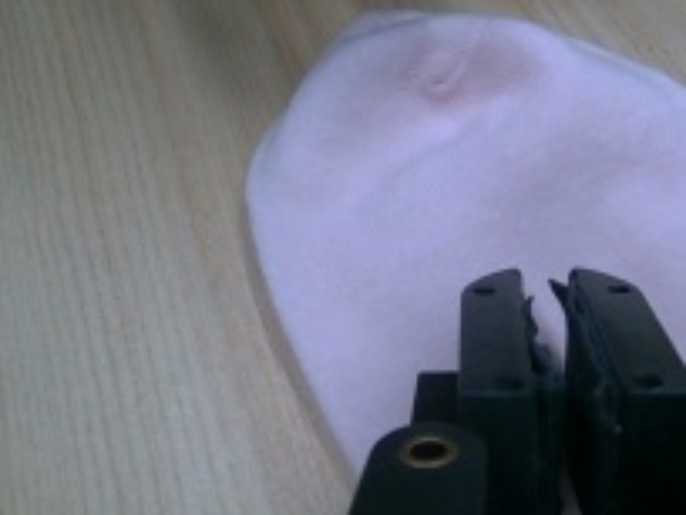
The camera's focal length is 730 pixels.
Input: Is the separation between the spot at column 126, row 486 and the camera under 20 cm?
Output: yes
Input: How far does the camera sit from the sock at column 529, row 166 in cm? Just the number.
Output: 10.8
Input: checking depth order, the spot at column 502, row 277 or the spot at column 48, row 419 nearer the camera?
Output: spot at column 502, row 277
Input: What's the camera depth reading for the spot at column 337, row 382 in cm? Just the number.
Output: 10.7
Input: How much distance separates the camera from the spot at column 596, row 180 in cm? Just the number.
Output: 10.5
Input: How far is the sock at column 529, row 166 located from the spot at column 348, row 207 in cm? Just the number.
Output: 2.9
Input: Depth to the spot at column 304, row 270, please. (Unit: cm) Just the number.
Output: 11.6
